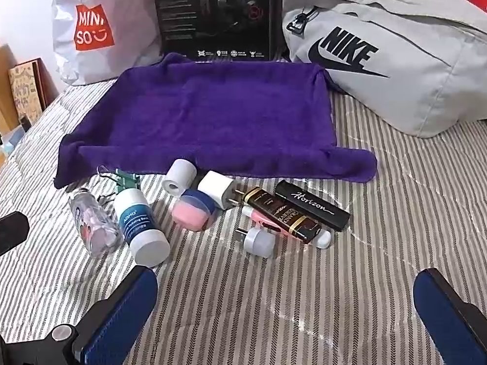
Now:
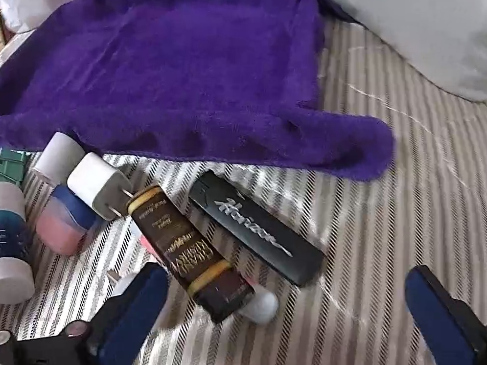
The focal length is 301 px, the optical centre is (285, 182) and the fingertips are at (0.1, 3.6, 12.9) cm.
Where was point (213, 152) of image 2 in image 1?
[284, 172]
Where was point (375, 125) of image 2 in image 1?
[368, 154]
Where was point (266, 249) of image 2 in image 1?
[321, 213]
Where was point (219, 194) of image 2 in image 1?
[293, 190]
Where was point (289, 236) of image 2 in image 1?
[331, 207]
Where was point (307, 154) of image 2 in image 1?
[336, 169]
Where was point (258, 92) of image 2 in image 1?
[298, 141]
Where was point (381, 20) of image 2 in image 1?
[364, 95]
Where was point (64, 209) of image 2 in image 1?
[198, 201]
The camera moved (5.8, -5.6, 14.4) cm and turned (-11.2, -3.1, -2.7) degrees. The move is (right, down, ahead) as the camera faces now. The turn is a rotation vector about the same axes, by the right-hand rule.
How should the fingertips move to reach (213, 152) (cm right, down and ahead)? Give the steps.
In image 1: (284, 172)
Lens distortion: small
Corrected for the turn = (284, 172) rotated by (11.2, 3.1, 2.7) degrees = (302, 112)
Parallax in x = 302 - 213 = 89 px
Pixels from centre = 302 - 285 = 17 px
Depth = (focal length * move right - pixels from centre * move ahead) / parallax = (301 * 5.8 - 17 * 14.4) / 89 = (1745.8 - 244.8) / 89 = 1501 / 89 = 16.9 cm
Right of the camera = (x - centre x) * depth / focal length = (213 - 285) * 16.9 / 301 = -4.0 cm
Down from the camera = (y - centre y) * depth / focal length = (152 - 182) * 16.9 / 301 = -1.7 cm
From the fingertips = (right, down, depth) - fingertips = (-4.0, -1.7, 16.9) - (0.1, 3.6, 12.9) = (-4.1, -5.3, 4.0) cm
Would closing now pinch that exact spot? no
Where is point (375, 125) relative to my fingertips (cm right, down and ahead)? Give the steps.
In image 1: (368, 154)
Lens distortion: small
Corrected for the turn = (368, 154) rotated by (11.2, 3.1, 2.7) degrees = (392, 96)
Parallax in y = 96 - 125 = -29 px
Pixels from centre = 96 - 182 = -86 px
Depth = (focal length * move down - pixels from centre * move ahead) / parallax = (301 * (-5.6) - (-86) * 14.4) / (-29) = (-1685.6 - (-1238.4)) / (-29) = -447.2 / (-29) = 15.4 cm
Right of the camera ~ 4.8 cm
Down from the camera ~ -3.1 cm
From the fingertips = (right, down, depth) - fingertips = (4.8, -3.1, 15.4) - (0.1, 3.6, 12.9) = (4.7, -6.7, 2.5) cm
Would closing now pinch that exact spot? no
